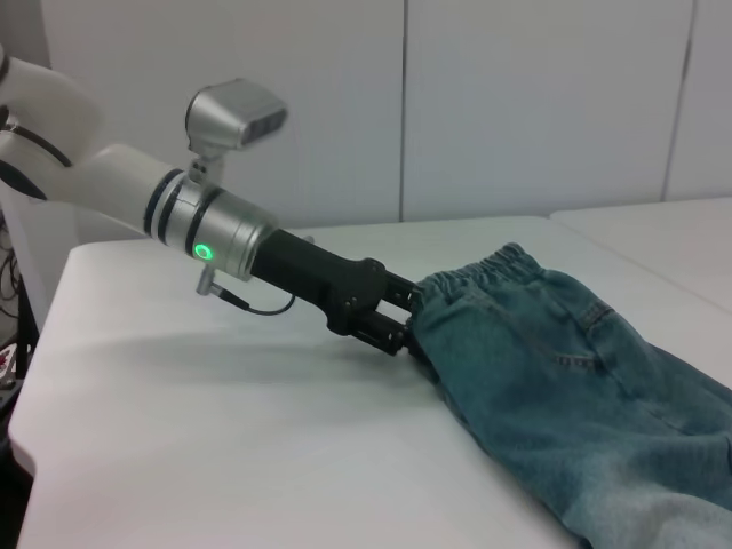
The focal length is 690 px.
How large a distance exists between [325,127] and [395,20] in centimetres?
14.2

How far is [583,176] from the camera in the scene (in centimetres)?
92.3

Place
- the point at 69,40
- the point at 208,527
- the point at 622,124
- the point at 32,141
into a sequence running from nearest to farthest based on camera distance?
the point at 208,527, the point at 32,141, the point at 69,40, the point at 622,124

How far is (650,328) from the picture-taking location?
1.928 ft

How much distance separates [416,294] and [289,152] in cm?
36.4

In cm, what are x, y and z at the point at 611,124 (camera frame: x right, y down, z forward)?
(30.6, -19.6, 89.9)

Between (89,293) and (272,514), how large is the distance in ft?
1.219

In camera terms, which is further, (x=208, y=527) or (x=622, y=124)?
(x=622, y=124)

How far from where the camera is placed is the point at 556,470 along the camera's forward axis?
0.367 meters

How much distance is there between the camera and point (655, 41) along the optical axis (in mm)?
864

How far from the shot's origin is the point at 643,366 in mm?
472

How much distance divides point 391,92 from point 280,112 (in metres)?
0.361

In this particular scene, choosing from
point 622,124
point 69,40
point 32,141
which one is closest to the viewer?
point 32,141

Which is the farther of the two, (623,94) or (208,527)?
(623,94)

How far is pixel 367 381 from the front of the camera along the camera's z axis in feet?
1.634

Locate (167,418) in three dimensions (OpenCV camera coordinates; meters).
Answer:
(-0.134, 0.093, 0.454)

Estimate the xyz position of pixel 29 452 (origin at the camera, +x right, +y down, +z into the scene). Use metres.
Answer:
(-0.207, 0.106, 0.420)

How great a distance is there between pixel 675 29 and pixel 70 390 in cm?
79.4

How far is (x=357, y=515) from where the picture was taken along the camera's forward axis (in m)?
0.367

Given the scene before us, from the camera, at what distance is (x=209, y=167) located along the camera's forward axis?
477 millimetres

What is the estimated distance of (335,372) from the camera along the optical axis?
511 millimetres

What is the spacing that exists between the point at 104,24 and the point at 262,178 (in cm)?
22.8

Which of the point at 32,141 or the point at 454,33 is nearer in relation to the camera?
the point at 32,141
